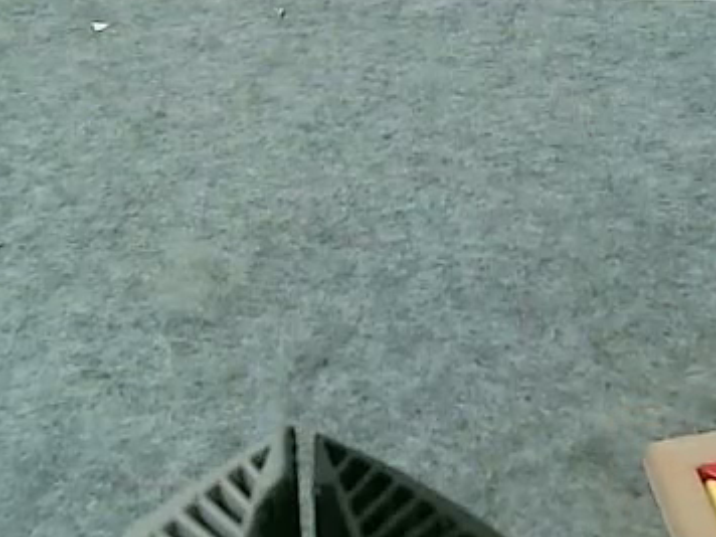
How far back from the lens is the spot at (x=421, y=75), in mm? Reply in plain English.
The distance between the lens and the spot at (x=421, y=75) is 404 mm.

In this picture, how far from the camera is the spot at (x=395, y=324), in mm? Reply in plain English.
Measured from the camera, the spot at (x=395, y=324) is 289 mm away.

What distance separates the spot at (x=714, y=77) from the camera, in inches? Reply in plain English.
The range from the camera to the spot at (x=714, y=77) is 14.5 in.

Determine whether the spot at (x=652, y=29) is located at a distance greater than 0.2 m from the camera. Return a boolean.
True

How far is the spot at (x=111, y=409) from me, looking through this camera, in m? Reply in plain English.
The camera is separated from the spot at (x=111, y=409) by 0.279 m.

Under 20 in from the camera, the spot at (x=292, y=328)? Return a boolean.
True

